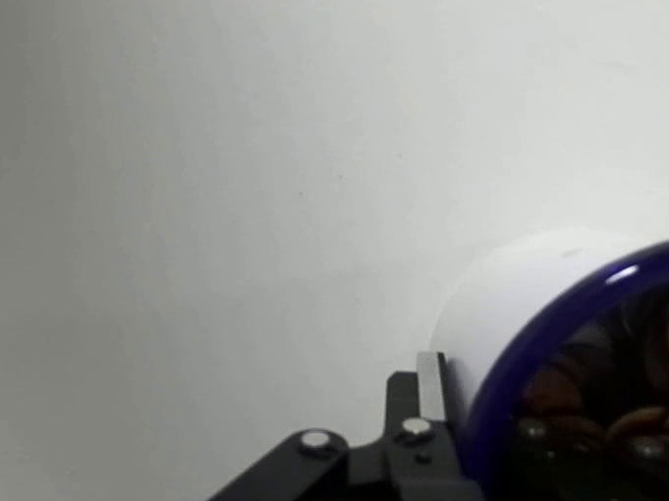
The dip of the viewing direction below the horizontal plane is 84 degrees.
